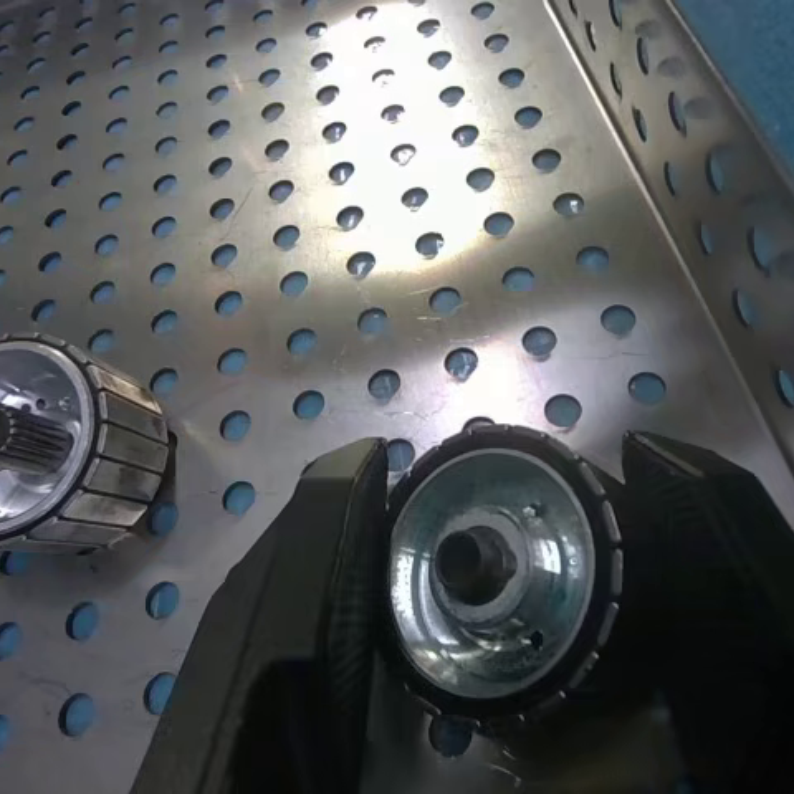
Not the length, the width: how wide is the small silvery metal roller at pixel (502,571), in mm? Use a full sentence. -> The breadth of the small silvery metal roller at pixel (502,571) is about 34 mm.
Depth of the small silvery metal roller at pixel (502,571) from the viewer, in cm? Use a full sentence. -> The small silvery metal roller at pixel (502,571) sits 8.7 cm from the camera.
